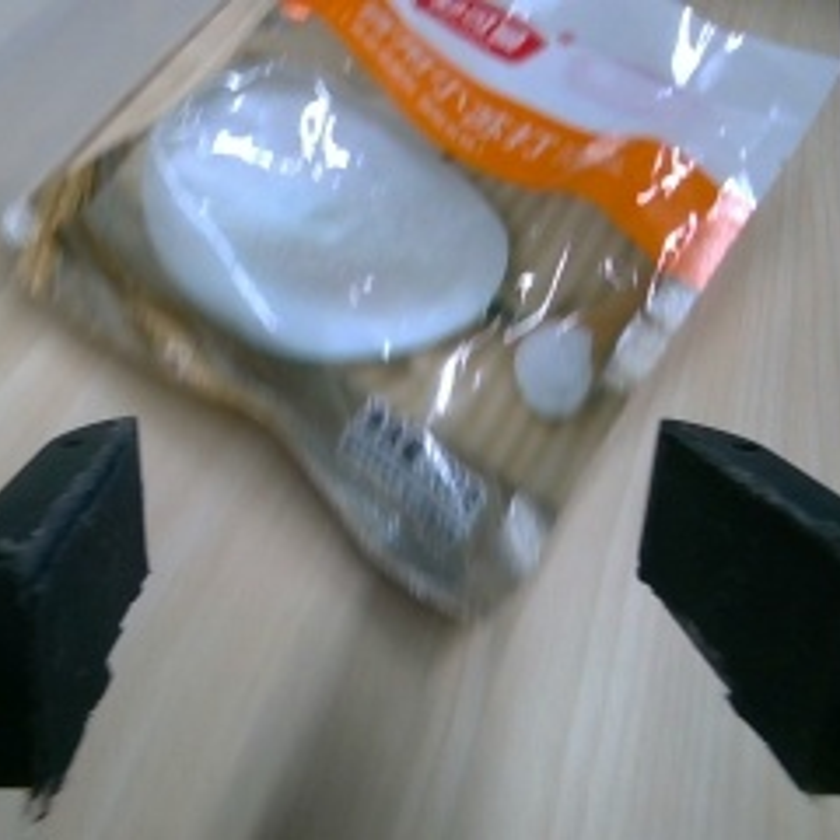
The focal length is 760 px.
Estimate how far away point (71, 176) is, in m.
0.19
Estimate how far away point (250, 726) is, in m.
0.14
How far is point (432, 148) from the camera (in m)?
0.21
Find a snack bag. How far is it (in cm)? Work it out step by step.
Location: (404, 229)
Endpoints: (206, 71), (659, 349)
Apparent size = sqrt((659 - 206)**2 + (349 - 71)**2) = 532 px
Real size ~ 13.4 cm
Depth = focal length * real size / apparent size = 760 * 13.4 / 532 = 19.1 cm
